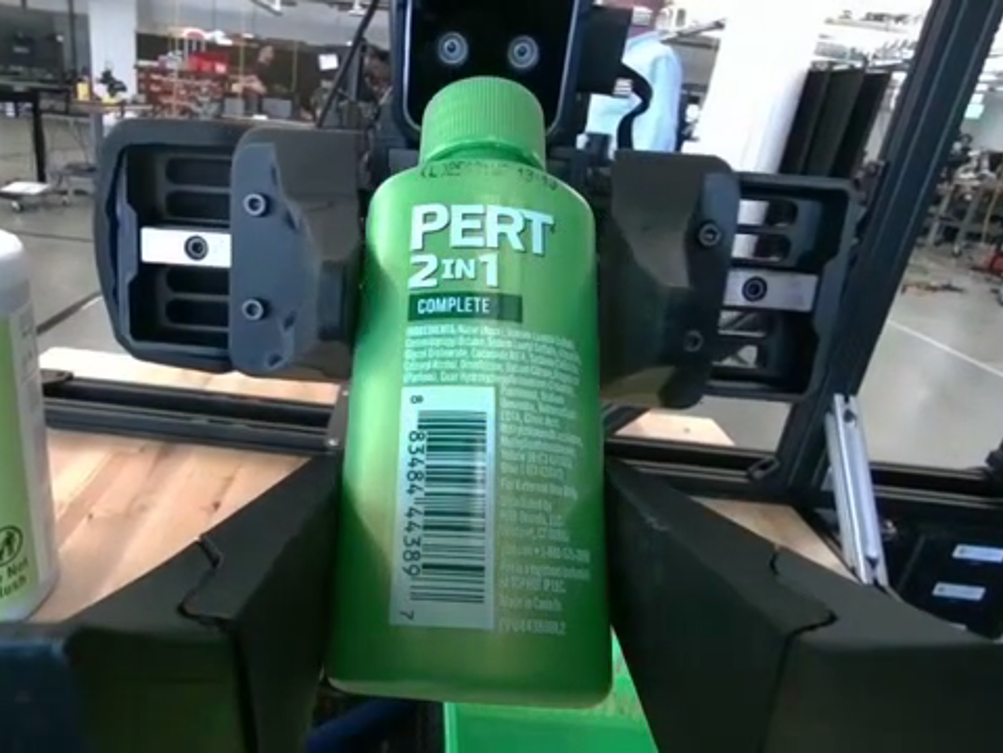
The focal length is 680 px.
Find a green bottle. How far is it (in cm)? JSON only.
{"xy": [471, 588], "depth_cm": 8.2}
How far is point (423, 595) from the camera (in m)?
0.08
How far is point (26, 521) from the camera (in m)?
0.37
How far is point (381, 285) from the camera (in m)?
0.10
